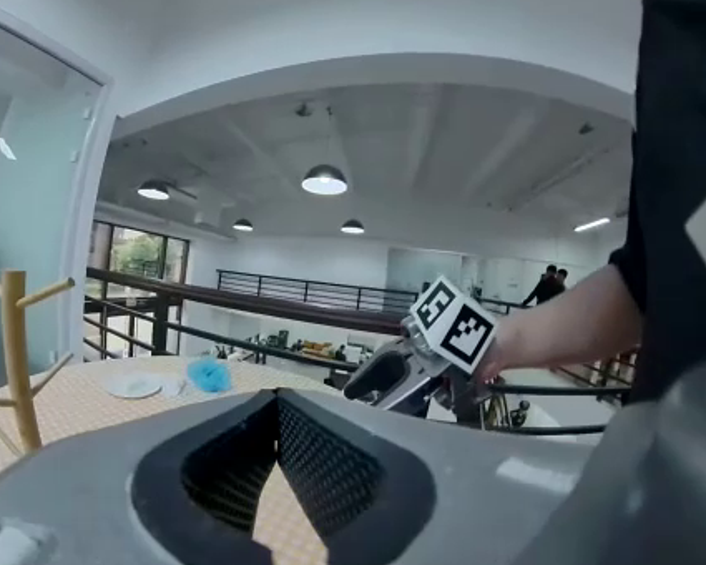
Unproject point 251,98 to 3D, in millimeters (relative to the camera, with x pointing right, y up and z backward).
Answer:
(-543, 1112, -1196)

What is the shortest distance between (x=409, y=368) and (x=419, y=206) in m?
6.411

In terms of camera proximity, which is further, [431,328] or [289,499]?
[289,499]

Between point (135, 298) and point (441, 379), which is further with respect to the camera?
point (135, 298)

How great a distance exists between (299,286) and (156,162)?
465.9cm

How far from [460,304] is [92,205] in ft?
6.467

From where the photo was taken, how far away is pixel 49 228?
80.2 cm

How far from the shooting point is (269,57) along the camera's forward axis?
3.266 ft

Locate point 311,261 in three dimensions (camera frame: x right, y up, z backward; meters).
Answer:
(-1.093, 0.556, -6.659)

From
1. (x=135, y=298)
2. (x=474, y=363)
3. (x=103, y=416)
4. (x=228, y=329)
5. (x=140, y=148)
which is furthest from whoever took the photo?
(x=228, y=329)

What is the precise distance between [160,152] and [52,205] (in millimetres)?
3676

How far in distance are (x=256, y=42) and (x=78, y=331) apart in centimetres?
216.9

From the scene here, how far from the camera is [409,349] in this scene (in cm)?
33.2

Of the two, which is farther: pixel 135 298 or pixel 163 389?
pixel 135 298

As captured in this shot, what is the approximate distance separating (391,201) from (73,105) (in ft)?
20.213

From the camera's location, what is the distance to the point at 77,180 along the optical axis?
87.0 cm

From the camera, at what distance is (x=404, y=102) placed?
3.057m

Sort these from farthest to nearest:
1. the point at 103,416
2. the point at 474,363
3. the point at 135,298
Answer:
the point at 135,298 → the point at 103,416 → the point at 474,363

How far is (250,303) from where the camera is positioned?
1.049 meters

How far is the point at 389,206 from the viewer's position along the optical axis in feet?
20.384

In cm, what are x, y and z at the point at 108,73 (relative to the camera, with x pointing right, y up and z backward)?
(-157.0, 149.1, -85.2)

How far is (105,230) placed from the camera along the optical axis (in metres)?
3.362

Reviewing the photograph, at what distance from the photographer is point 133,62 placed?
1.003 meters
